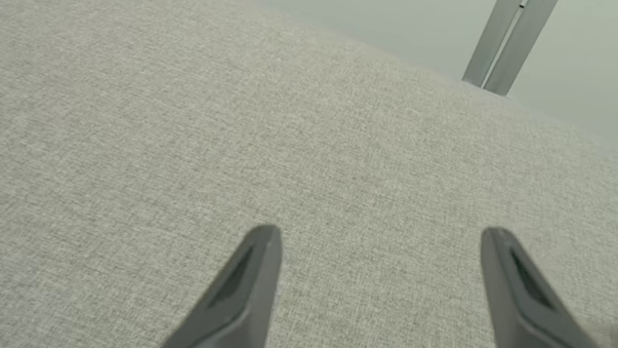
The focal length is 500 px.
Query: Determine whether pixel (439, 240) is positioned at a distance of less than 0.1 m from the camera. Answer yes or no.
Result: no
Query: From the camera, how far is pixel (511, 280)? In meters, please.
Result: Around 0.084 m.
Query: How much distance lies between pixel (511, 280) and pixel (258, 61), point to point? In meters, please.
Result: That's roughly 0.287 m.
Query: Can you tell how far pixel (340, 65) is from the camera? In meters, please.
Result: Maybe 0.373 m.
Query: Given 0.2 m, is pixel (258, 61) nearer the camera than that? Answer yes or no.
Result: no
